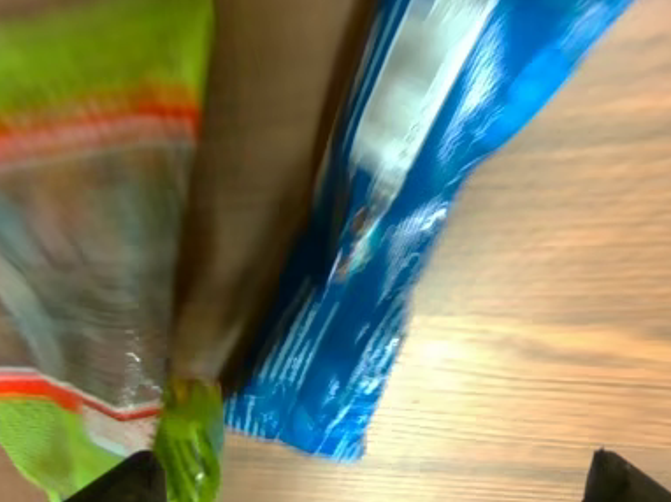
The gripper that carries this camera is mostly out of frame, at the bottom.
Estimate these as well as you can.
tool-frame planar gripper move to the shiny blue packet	right 1 inch, up 3 inches
